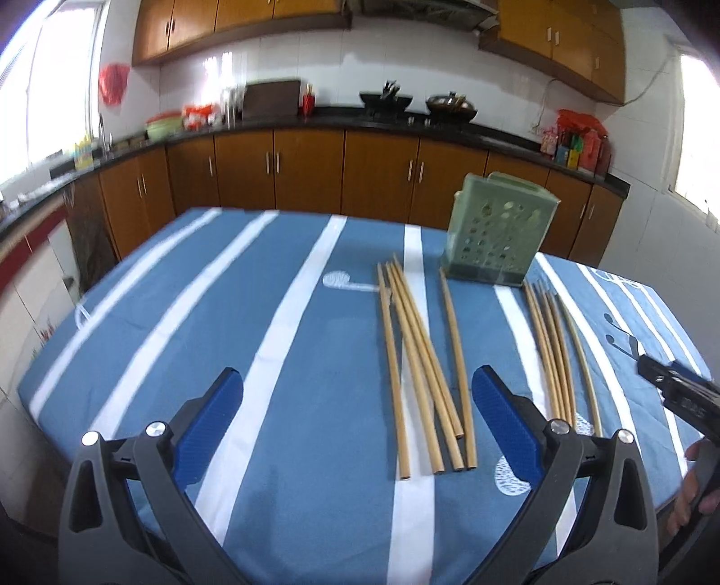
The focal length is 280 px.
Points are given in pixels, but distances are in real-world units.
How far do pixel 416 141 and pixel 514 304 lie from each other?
1.211 m

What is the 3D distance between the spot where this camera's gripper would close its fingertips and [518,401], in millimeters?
76

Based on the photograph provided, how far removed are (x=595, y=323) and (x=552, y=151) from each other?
6.392ft

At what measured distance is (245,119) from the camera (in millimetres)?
1542

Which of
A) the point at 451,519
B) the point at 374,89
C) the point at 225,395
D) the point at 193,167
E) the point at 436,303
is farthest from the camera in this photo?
the point at 374,89

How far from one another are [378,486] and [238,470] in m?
0.096

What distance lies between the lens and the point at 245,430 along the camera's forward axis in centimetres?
17.5

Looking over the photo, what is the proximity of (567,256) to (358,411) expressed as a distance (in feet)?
6.509

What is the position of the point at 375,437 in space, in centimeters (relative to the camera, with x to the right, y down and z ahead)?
(1.2, 10.5, 18.4)

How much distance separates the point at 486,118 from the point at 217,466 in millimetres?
2203

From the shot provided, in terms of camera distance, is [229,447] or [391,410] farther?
[391,410]

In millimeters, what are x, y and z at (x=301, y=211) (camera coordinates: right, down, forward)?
(-329, -471, 1520)

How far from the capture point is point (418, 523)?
0.130 metres

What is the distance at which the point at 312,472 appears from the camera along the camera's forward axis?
15.7 cm

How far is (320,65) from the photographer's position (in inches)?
55.70

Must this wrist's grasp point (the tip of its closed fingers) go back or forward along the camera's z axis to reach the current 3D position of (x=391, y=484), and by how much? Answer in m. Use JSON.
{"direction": "forward", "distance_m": 0.023}

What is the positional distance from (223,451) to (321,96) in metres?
2.046

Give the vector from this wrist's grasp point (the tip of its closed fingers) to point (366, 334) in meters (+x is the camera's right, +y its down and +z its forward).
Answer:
(0.007, 0.005, 0.138)

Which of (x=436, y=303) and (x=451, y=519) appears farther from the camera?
(x=436, y=303)

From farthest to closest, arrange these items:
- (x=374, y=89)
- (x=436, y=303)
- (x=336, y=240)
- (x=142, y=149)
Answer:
(x=374, y=89) → (x=142, y=149) → (x=336, y=240) → (x=436, y=303)

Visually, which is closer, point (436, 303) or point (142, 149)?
point (436, 303)

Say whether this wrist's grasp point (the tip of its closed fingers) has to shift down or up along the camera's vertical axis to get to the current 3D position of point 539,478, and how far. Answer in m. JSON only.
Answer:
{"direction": "down", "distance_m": 0.017}

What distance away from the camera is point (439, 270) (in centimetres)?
37.2

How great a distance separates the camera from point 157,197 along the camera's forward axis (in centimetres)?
130.9

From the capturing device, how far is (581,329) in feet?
0.962

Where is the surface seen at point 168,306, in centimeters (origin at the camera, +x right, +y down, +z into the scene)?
(-22.4, 1.5, 27.0)

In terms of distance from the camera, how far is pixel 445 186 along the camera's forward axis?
136.5cm
